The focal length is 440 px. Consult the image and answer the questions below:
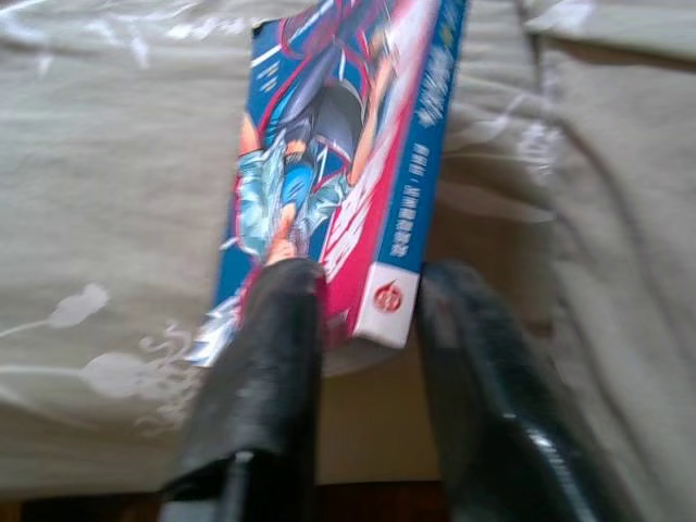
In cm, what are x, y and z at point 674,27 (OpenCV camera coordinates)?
(13.5, -9.4, 17.5)

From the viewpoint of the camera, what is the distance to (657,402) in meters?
0.162

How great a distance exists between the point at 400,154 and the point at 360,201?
21 millimetres

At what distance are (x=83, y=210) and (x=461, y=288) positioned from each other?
227 mm

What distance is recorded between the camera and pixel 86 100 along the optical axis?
0.840ft

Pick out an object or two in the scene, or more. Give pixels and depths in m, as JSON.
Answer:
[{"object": "comic book", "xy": [338, 175], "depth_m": 0.162}]

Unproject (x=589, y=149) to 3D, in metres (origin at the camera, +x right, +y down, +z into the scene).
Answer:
(0.115, -0.051, 0.201)

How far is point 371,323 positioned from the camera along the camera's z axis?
0.090 m

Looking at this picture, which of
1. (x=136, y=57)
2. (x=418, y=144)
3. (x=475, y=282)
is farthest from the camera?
(x=136, y=57)

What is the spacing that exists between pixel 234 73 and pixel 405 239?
213 millimetres

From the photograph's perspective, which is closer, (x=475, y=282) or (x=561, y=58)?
(x=475, y=282)

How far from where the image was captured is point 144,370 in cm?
21.5

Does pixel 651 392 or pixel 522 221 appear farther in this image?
pixel 522 221

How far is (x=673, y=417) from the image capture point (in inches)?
6.20

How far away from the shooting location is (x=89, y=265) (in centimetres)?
22.6

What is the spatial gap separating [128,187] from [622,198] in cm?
24.5

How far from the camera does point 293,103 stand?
230mm

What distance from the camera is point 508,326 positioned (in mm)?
70
